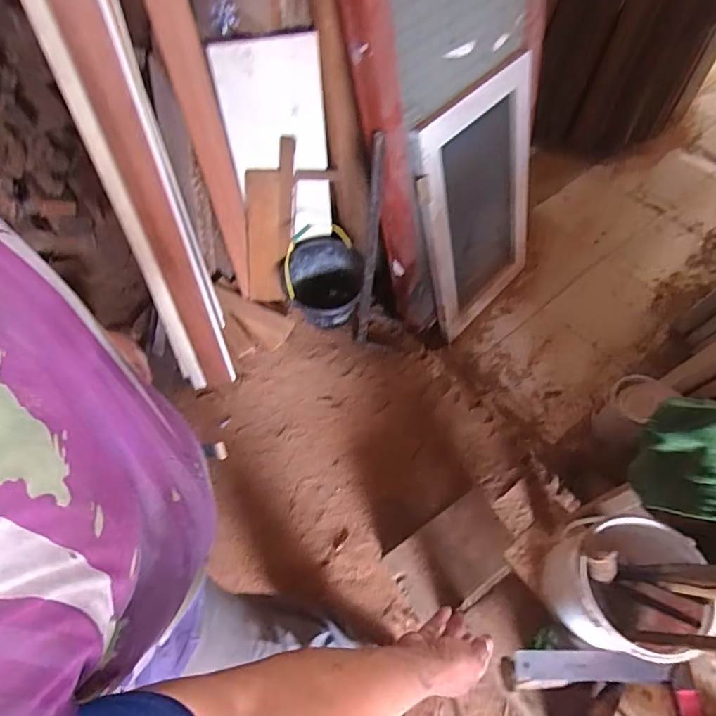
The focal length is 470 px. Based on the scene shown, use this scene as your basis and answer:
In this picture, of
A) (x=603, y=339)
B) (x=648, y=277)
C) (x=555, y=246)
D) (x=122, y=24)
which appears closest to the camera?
(x=122, y=24)

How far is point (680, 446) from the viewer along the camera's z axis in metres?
0.619

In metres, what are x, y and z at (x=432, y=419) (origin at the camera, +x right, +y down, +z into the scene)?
(0.239, 0.198, 1.516)

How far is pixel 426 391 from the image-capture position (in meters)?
1.556

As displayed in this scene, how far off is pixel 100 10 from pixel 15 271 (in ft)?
3.029

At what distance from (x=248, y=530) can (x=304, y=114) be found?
121.8 centimetres

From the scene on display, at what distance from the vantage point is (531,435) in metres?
1.703

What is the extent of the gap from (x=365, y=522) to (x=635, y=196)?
2012 millimetres

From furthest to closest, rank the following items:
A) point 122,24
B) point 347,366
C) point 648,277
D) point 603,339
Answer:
1. point 648,277
2. point 603,339
3. point 347,366
4. point 122,24

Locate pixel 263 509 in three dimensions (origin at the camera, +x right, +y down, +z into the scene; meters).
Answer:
(-0.280, 0.449, 1.396)

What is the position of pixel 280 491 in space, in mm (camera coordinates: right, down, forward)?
(-234, 403, 1418)

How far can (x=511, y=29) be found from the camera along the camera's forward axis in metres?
1.395

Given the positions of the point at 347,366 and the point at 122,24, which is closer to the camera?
the point at 122,24

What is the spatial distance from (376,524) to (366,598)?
0.192 metres

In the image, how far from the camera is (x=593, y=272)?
6.901ft

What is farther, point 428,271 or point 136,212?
point 428,271

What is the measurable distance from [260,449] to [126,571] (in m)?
1.259

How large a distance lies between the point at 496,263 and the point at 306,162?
891mm

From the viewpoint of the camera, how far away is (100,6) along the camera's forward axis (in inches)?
35.20

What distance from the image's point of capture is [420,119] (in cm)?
126.9

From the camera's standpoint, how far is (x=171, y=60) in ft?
4.029

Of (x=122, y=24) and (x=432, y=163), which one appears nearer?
(x=122, y=24)

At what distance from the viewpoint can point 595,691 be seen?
72.8 cm
